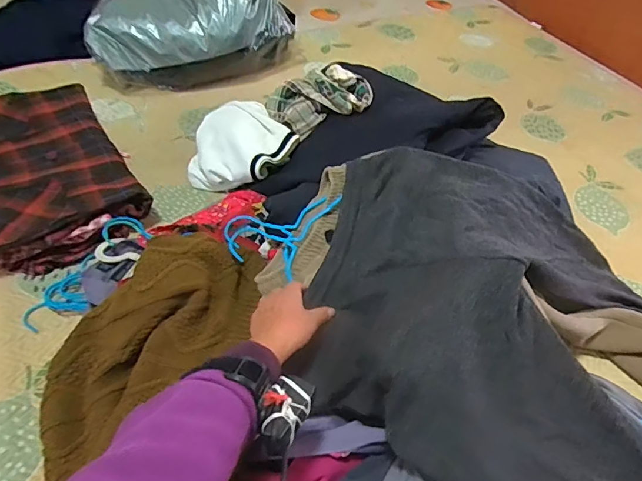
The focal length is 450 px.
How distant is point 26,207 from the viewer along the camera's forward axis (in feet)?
2.86

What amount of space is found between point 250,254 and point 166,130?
2.174ft

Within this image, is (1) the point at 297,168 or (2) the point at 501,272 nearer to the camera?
(2) the point at 501,272

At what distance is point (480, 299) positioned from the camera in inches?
19.41

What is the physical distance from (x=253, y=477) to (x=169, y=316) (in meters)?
0.24

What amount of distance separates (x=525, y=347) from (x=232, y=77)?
112.0cm

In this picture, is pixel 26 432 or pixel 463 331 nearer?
pixel 463 331

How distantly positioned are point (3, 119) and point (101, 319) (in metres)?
0.65

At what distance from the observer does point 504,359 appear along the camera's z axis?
471 mm

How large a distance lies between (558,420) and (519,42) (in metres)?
1.56

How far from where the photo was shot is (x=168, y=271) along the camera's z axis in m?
0.64

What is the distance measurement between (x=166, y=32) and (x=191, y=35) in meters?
0.06

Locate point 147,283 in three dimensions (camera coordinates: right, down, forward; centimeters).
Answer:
(-23.1, 6.1, 63.0)

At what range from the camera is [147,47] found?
1286 millimetres

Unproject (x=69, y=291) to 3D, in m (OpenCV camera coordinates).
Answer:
(-0.422, 0.090, 0.805)

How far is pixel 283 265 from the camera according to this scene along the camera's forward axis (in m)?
0.65

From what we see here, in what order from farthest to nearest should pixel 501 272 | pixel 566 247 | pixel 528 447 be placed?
1. pixel 566 247
2. pixel 501 272
3. pixel 528 447

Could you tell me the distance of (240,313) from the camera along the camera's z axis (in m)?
0.64

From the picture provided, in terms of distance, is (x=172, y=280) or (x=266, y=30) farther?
(x=266, y=30)

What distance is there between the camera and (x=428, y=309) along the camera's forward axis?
497mm

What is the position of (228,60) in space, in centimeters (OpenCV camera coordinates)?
(-24.4, -48.3, 129.2)

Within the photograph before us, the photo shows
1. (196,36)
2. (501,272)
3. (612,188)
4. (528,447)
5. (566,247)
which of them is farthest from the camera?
(196,36)

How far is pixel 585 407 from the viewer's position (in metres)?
0.45
